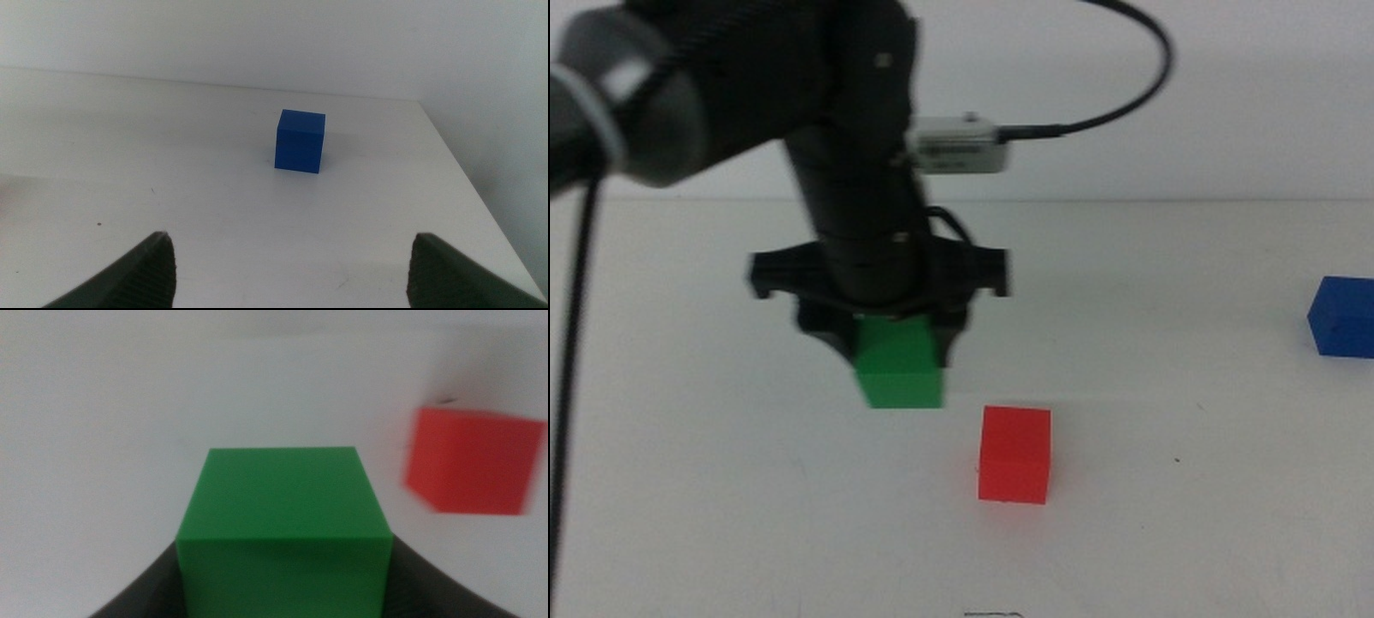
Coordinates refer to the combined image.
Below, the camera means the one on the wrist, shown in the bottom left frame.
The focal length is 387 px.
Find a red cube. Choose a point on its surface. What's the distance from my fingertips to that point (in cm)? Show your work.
Where the fingertips would meet: at (286, 564), depth ≈ 11.9 cm
Red cube: at (473, 462), depth ≈ 17.9 cm
Ahead = object depth - fingertip depth = 17.9 - 11.9 = 6.0 cm
Right of the fingertips ≈ 8.7 cm
Down from the fingertips ≈ -3.2 cm
Straight-line distance = √(ahead² + right² + down²) = √(6.0² + 8.7² + (-3.2)²) = 11.0 cm
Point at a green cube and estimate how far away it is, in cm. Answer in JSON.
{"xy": [282, 527], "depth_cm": 10.5}
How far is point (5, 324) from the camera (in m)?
0.215
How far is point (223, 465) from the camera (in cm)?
14.2
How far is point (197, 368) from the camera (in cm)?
22.5
